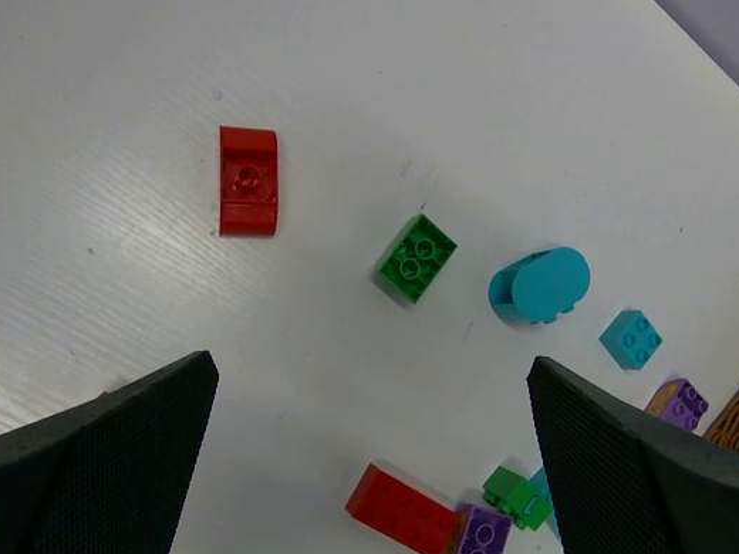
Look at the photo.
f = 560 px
Operator: If x runs from the photo's left edge rightward, is the green lego seen at (515, 496)'s x minus the red lego seen at (404, 510)'s x positive?
[A] yes
[B] no
Robot: A
Operator: Would nudging the rounded teal lego seen at (540, 284) rightward in the camera's view give it more room from the red lego seen at (404, 510)?
[A] yes
[B] no
Robot: A
Operator: Turn the image a quarter turn anticlockwise: which of the red lego seen at (404, 510) or the rounded teal lego seen at (540, 284) is then nearer the left-hand edge?
[A] the red lego
[B] the rounded teal lego
Robot: B
